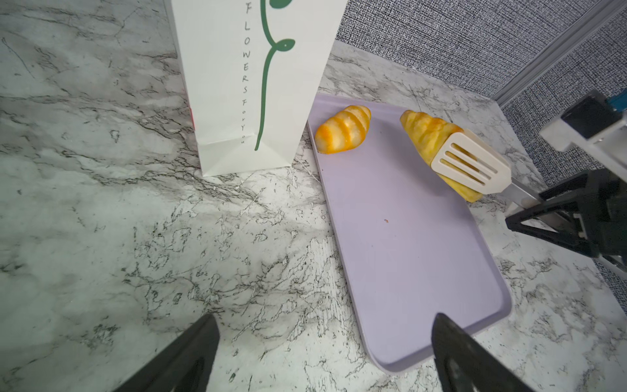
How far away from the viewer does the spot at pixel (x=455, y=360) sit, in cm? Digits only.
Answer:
7.6
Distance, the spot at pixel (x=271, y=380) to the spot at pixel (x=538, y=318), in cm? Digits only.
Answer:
42.6
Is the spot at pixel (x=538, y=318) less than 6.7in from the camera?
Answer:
No.
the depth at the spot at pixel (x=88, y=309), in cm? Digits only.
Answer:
17.4
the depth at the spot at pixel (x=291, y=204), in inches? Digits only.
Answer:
11.0
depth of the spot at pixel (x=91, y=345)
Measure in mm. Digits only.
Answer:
166
